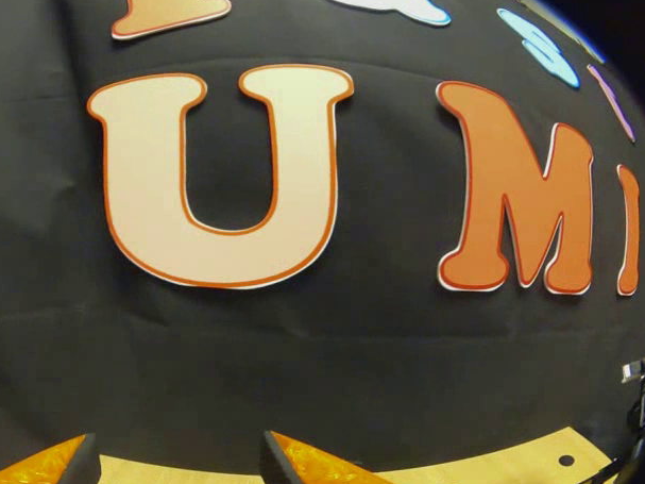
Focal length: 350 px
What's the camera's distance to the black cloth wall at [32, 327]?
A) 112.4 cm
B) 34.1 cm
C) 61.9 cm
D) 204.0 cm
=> B
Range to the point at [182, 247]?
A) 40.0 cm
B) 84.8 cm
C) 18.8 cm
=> A
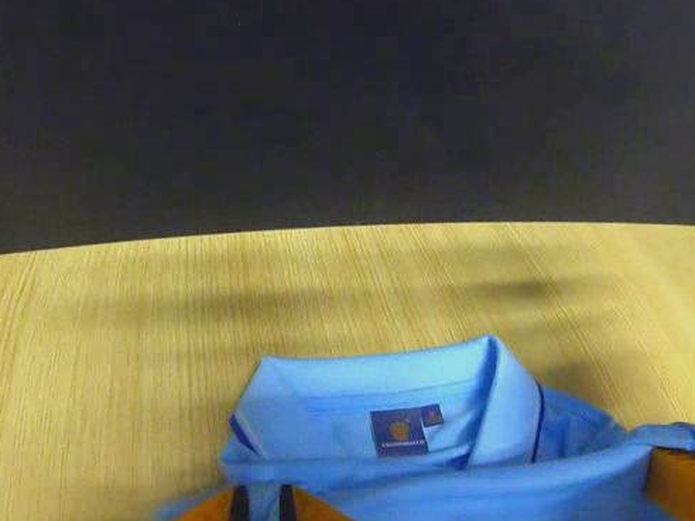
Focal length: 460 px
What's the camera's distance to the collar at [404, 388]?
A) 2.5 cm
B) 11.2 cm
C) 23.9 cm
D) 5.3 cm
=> C
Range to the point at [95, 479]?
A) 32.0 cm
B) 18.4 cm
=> B
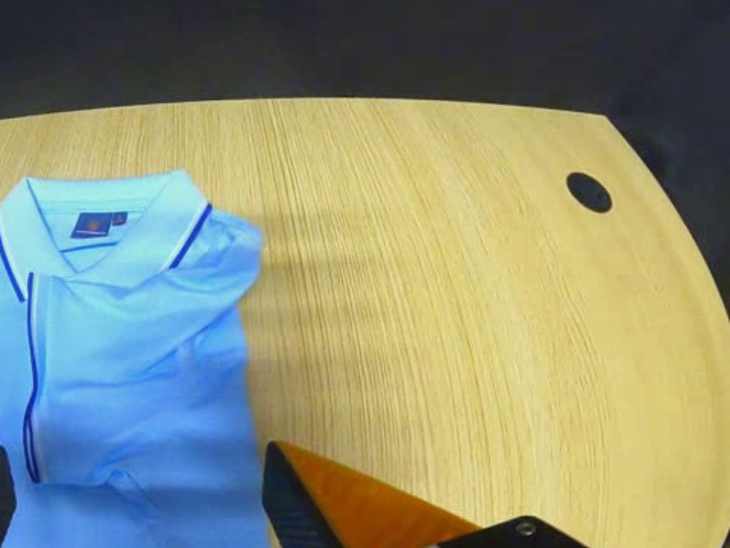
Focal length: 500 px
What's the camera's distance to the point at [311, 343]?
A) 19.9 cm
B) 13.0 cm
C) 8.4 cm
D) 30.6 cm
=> D
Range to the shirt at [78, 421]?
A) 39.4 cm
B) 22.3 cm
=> B
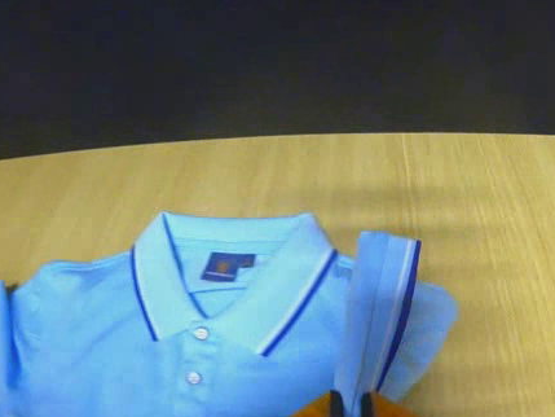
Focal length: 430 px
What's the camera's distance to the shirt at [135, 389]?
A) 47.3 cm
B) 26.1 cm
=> B
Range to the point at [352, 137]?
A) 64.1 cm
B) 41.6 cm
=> B
